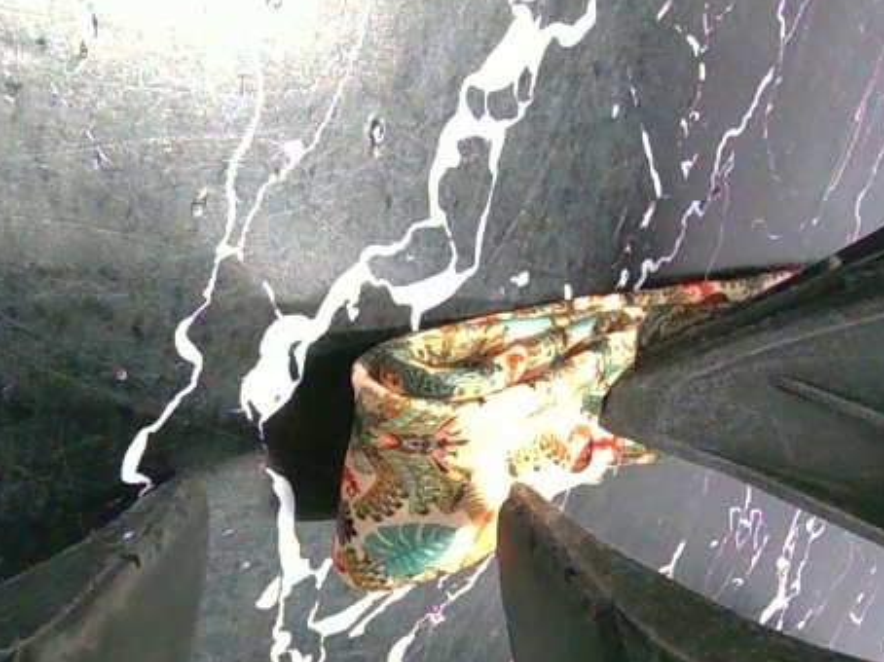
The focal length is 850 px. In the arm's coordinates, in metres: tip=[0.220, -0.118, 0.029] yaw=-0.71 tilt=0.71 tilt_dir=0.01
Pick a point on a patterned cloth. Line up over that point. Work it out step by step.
Patterned cloth: pixel (483, 388)
Where the gripper would land: (349, 495)
Offset right in the picture ≈ 0.023 m
Offset up in the picture ≈ 0.018 m
Picture right, in the arm's axes = (cos(yaw), sin(yaw)) = (cos(-0.71), sin(-0.71)) = (0.758, -0.652)
Picture up, in the arm's axes = (-sin(yaw), cos(yaw)) = (0.652, 0.758)
Move = offset right × picture right + offset up × picture up = 0.023 × (0.758, -0.652) + 0.018 × (0.652, 0.758) = (0.029, -0.001) m
Goal = tip + move = (0.220, -0.118) + (0.029, -0.001) = (0.249, -0.119) m
Distance to move = √(0.029² + (-0.001)²) = 0.029 m
Lined up to begin with (within 0.02 m)? 0.029 ≥ 0.02, so no
